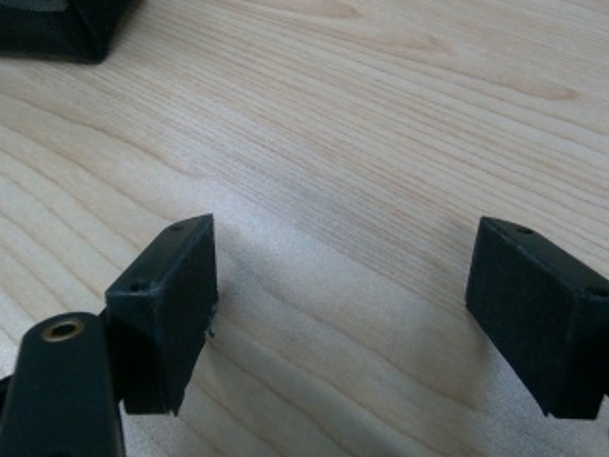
Out of the spot at pixel column 202, row 92 and the spot at pixel column 518, row 198, which is closer in?
The spot at pixel column 518, row 198
Out of the black case at column 16, row 25 and the spot at pixel column 455, row 277, which is closer in?
The spot at pixel column 455, row 277
Out of the spot at pixel column 166, row 280 and the spot at pixel column 196, row 187, which is closer in?
The spot at pixel column 166, row 280
